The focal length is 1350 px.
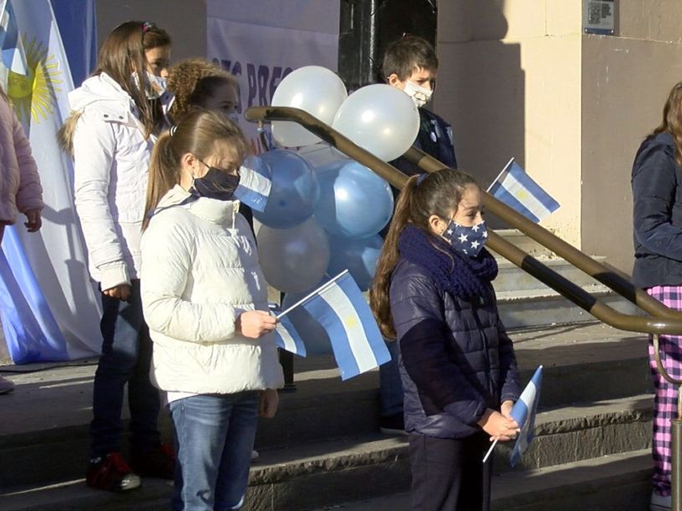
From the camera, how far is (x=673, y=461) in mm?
4152

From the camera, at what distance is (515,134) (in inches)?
366

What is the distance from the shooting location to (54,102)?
6.63 metres

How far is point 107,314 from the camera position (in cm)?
463

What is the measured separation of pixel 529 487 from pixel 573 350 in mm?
1673

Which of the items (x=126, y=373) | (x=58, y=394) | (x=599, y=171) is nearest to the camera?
(x=126, y=373)

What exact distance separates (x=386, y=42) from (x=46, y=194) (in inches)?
126

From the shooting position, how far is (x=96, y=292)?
273 inches

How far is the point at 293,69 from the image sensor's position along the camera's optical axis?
27.0 feet

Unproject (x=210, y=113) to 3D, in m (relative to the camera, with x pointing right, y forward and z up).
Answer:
(-0.39, 4.06, 0.43)

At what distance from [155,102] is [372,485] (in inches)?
66.4

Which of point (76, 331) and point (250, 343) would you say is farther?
point (76, 331)

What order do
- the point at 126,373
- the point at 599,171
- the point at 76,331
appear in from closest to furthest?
1. the point at 126,373
2. the point at 76,331
3. the point at 599,171

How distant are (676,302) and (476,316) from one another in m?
1.52

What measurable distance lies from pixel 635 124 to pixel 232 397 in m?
5.93

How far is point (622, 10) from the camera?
9.15 meters

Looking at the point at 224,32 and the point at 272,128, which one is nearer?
the point at 272,128

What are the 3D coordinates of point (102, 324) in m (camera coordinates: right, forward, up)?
(-0.83, 4.68, -0.24)

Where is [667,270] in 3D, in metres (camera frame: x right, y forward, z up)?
(1.27, 5.21, -0.06)

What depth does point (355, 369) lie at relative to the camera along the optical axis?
402cm

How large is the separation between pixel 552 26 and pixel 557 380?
3.52 meters

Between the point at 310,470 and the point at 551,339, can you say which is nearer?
the point at 310,470

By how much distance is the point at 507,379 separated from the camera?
4.06 m
